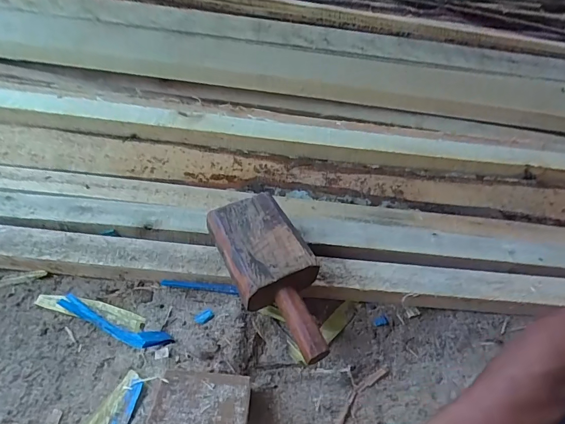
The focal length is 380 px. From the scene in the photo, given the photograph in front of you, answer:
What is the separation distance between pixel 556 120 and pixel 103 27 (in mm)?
1310

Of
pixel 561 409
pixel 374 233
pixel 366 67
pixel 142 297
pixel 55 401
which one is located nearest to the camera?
pixel 561 409

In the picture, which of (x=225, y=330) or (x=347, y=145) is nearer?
(x=225, y=330)

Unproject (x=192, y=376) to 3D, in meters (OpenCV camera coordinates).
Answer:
(-0.123, 0.226, 0.520)

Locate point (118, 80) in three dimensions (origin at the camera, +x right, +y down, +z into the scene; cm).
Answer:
(-39.7, -31.7, 91.8)

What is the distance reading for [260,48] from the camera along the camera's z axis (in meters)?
1.007

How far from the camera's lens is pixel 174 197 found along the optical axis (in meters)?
0.771

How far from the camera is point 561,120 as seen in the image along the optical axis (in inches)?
44.14

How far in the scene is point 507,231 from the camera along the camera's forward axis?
78.8cm

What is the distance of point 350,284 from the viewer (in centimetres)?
65.8

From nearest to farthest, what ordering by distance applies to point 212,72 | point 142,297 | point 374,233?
point 142,297 < point 374,233 < point 212,72

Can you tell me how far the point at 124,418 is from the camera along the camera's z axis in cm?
50.4

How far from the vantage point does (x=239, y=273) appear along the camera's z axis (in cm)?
57.7

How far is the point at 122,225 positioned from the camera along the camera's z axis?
2.282 ft

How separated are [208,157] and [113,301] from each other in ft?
1.144

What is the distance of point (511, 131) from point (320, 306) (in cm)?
64.7

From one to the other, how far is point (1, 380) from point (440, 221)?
808mm

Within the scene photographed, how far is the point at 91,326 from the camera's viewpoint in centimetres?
60.6

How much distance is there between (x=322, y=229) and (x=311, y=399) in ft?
0.991

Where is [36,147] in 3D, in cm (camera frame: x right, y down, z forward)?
(-51.8, -13.7, 80.1)

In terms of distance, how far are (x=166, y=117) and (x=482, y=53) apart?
85.1 cm

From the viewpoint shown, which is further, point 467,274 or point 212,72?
point 212,72

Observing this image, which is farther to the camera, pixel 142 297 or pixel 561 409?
pixel 142 297
